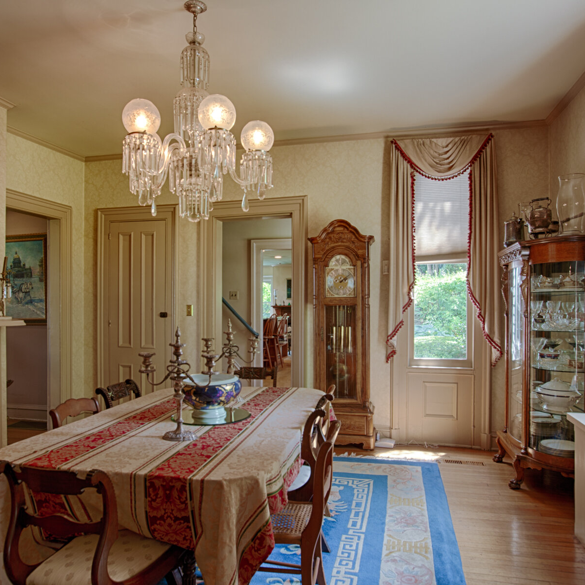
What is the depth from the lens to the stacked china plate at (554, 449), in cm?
317.6
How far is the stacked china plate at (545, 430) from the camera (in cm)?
329.3
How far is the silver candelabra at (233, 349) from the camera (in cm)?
292.4
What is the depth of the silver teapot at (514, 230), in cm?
369.5
